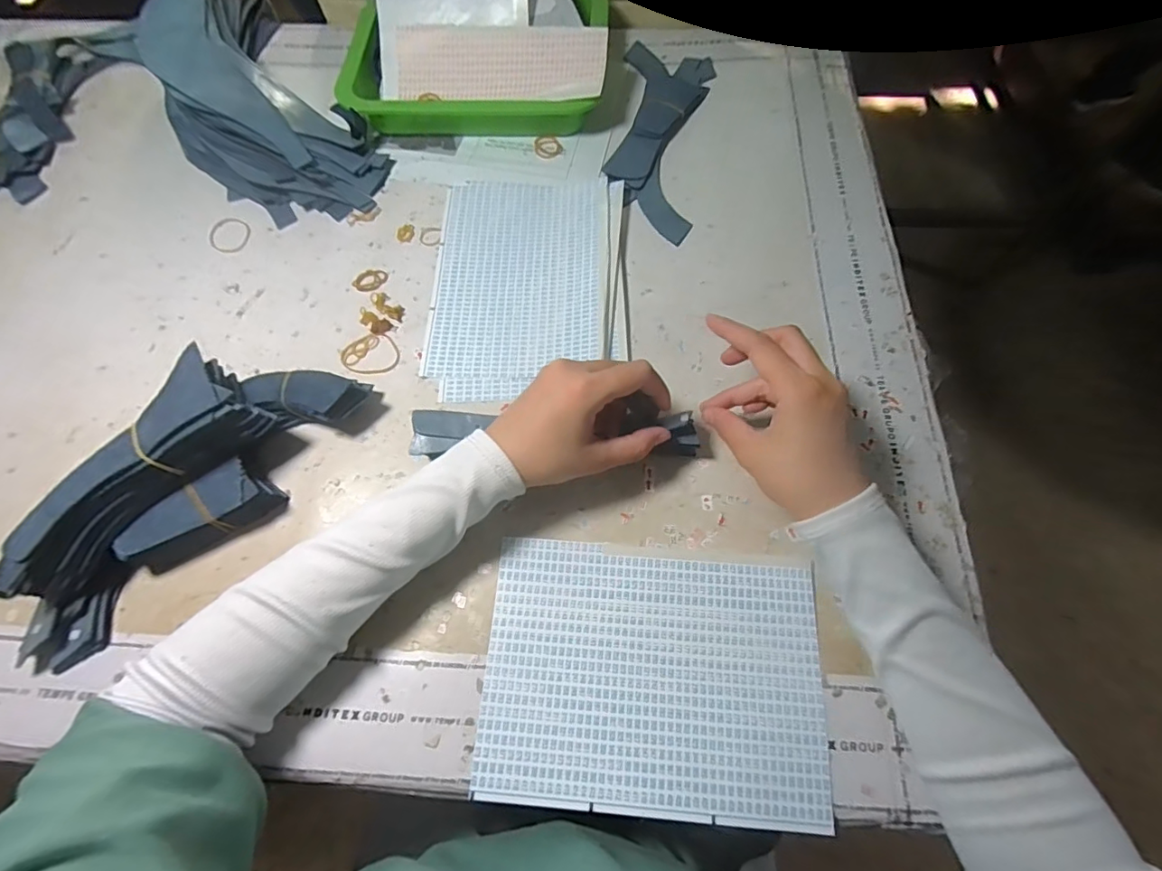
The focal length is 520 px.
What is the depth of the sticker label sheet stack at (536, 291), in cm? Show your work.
Edge pixels: (509, 182), (509, 401)
Physical span ≈ 18.6 cm
Span in the image = 401 − 182 = 219 px
Depth = focal length × physical span ÷ span in the image = 520 × 18.6 ÷ 219 = 44.2 cm
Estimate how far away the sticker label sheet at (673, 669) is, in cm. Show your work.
Edge pixels: (477, 713), (827, 716)
Physical span ≈ 21.5 cm
Span in the image = √((827 − 477)² + (716 − 713)²) = 350 px
Depth = focal length × physical span ÷ span in the image = 520 × 21.5 ÷ 350 = 31.9 cm
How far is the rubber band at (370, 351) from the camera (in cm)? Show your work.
Edge pixels: (339, 355), (401, 355)
Physical span ≈ 4.9 cm
Span in the image = 401 − 339 = 62 px
Depth = focal length × physical span ÷ span in the image = 520 × 4.9 ÷ 62 = 41.1 cm
